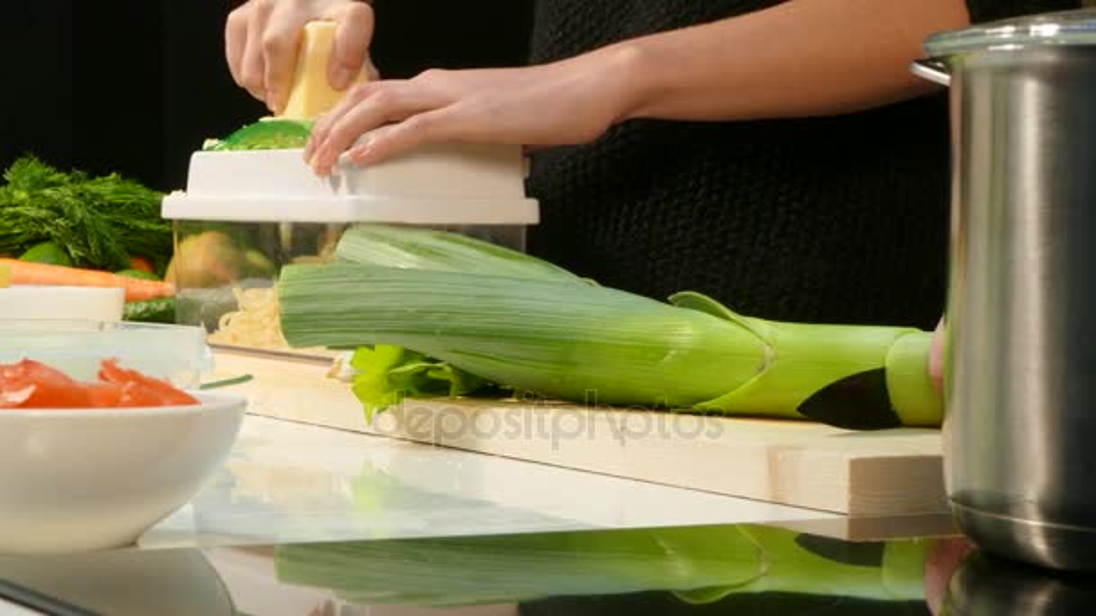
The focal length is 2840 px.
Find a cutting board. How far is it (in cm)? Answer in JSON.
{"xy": [631, 442], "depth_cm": 137.6}
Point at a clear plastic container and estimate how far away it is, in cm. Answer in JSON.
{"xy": [314, 217], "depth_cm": 171.5}
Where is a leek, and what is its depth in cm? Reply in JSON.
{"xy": [599, 339], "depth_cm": 147.3}
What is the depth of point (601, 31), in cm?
190.5
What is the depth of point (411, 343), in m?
1.500
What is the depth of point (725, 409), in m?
1.443
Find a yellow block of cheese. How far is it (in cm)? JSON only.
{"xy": [314, 74], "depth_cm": 185.2}
